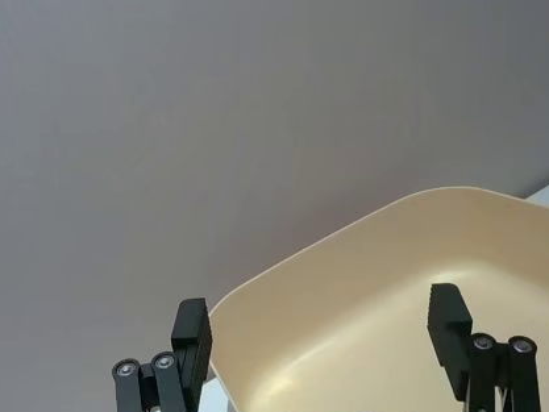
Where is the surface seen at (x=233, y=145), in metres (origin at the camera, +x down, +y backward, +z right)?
(-0.043, -0.375, -0.029)

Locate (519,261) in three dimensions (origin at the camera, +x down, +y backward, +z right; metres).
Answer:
(0.042, -0.386, 0.186)

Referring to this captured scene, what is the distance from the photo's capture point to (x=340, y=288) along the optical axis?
1.322 feet

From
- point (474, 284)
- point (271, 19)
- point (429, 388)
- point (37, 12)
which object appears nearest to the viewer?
point (37, 12)

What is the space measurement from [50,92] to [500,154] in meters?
0.408

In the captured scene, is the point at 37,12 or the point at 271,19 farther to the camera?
the point at 271,19

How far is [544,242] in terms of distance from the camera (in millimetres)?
360

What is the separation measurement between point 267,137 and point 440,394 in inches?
8.38

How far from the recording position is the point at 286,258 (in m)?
0.421

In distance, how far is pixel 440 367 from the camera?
0.345 meters

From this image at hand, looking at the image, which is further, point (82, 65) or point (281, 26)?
point (281, 26)

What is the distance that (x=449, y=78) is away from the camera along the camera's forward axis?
0.452 meters

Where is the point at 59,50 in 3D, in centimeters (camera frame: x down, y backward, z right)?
(-9.2, -30.9, -12.6)

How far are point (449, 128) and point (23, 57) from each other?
346mm

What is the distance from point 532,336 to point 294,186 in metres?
0.202

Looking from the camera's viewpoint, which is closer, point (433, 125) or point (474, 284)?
point (474, 284)

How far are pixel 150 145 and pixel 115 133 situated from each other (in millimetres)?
24

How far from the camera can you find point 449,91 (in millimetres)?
456

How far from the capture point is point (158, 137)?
0.349m

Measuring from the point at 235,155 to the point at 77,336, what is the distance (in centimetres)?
16.8

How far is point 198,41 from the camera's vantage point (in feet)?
1.130

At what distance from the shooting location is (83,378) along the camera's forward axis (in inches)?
14.65

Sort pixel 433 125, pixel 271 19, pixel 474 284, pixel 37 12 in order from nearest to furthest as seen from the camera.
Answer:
pixel 37 12 < pixel 271 19 < pixel 474 284 < pixel 433 125
